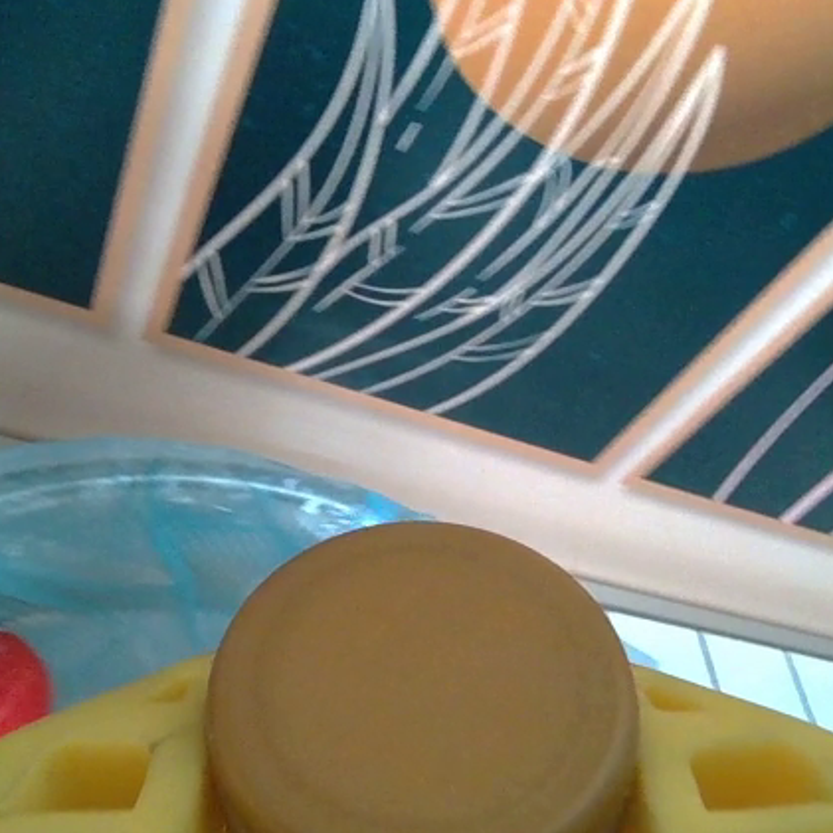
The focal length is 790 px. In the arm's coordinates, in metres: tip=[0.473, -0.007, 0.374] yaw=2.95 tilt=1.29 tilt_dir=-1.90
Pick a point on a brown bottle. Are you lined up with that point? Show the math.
Brown bottle: at (422, 719)
Going straight down, the gripper lands at: (405, 702)
Error right in the picture ≈ -0.009 m (measured in the arm's xy plane; from this camera angle, the point appears right of the landing spot)
Error up in the picture ≈ -0.013 m
Picture right, in the arm's axes = (cos(yaw), sin(yaw)) = (cos(2.95), sin(2.95)) = (-0.982, 0.190)
Picture up, in the arm's axes = (-sin(yaw), cos(yaw)) = (-0.190, -0.982)
Move = error right · picture right + error up · picture up = -0.009 · (-0.982, 0.190) + (-0.013) · (-0.190, -0.982) = (0.011, 0.011) m
Goal = tip + move = (0.473, -0.007) + (0.011, 0.011) = (0.484, 0.004) m
Length of the move = √(0.011² + 0.011²) = 0.016 m
Lined up (within 0.02 m)? 0.016 < 0.02, so yes
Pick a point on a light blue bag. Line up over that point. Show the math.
Light blue bag: at (113, 553)
Going straight down, the gripper lands at: (405, 702)
Error right in the picture ≈ -0.035 m
Error up in the picture ≈ 0.075 m
Picture right, in the arm's axes = (cos(yaw), sin(yaw)) = (cos(2.95), sin(2.95)) = (-0.982, 0.190)
Picture up, in the arm's axes = (-sin(yaw), cos(yaw)) = (-0.190, -0.982)
Move = error right · picture right + error up · picture up = -0.035 · (-0.982, 0.190) + 0.075 · (-0.190, -0.982) = (0.020, -0.080) m
Goal = tip + move = (0.473, -0.007) + (0.020, -0.080) = (0.493, -0.087) m
Length of the move = √(0.020² + (-0.080)²) = 0.082 m
Lined up before moving (within 0.02 m)? 0.082 ≥ 0.02, so no
